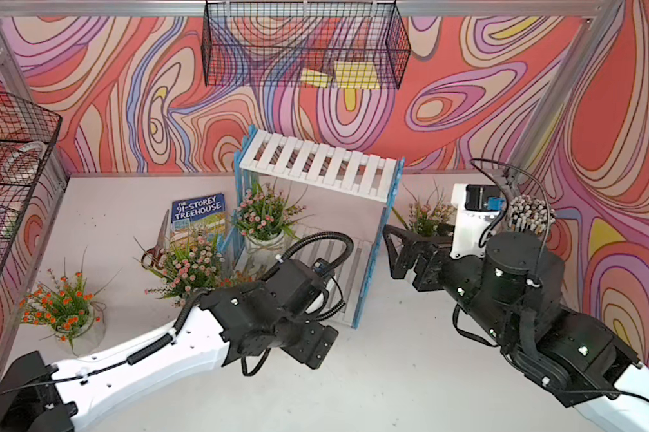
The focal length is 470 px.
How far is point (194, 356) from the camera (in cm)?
50.2
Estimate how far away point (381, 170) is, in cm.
85.6
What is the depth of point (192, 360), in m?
0.497
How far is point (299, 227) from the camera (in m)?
1.097
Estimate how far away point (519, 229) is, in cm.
91.6
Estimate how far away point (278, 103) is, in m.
1.118
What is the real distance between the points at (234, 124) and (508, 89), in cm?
64.7
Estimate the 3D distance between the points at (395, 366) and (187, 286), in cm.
42.5
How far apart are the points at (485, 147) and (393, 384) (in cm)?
69.0
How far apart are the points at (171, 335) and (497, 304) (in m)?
0.340
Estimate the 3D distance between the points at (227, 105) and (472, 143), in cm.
63.5
